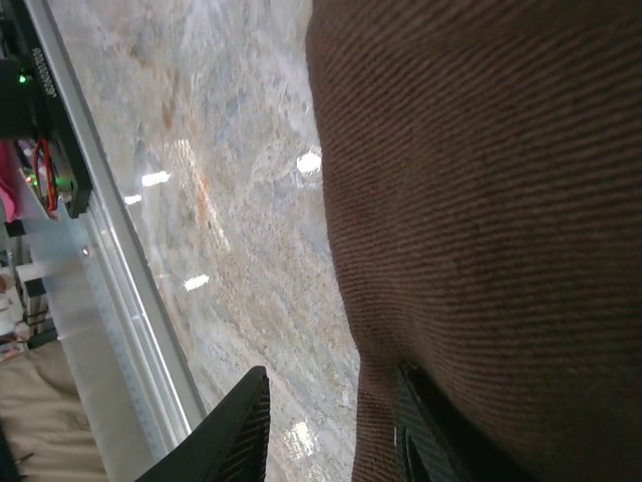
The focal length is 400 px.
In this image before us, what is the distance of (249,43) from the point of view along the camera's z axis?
0.126m

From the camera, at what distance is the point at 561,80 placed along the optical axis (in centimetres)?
6.3

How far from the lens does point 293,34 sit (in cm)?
11.1

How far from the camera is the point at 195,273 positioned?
0.199 metres

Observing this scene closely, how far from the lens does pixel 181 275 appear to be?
0.701 ft

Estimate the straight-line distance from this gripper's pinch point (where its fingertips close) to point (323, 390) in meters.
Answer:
0.050

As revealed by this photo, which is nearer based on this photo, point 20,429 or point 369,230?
point 369,230

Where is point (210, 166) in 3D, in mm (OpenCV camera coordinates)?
(-48, -31, 163)

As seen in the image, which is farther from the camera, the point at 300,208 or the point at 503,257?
the point at 300,208

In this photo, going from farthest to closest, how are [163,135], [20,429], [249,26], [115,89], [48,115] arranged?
[20,429], [48,115], [115,89], [163,135], [249,26]

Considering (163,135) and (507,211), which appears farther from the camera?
(163,135)

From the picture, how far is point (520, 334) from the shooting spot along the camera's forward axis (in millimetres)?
72

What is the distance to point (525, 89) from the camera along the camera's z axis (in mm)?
66

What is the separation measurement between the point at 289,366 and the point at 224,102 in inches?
4.03

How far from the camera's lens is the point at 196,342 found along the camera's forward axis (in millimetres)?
221

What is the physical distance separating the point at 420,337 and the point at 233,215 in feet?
0.314

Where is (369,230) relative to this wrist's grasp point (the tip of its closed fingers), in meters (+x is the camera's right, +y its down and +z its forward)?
(0.009, -0.038, 0.003)

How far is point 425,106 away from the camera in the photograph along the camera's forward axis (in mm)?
79

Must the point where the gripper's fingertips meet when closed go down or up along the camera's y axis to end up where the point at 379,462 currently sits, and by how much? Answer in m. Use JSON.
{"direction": "down", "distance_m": 0.028}

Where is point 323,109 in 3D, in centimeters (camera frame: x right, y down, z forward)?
(0.0, -3.4, 10.2)

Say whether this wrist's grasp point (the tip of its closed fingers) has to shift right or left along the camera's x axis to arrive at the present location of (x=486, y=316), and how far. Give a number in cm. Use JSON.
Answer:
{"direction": "right", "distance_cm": 2.9}

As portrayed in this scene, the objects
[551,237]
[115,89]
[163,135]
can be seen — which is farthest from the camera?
[115,89]

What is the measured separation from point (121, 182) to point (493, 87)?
24.0 cm

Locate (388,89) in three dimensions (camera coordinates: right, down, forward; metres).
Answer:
(0.013, -0.032, 0.084)

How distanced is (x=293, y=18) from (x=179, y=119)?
0.085m

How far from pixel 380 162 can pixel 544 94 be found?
36 millimetres

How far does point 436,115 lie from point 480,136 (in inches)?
0.41
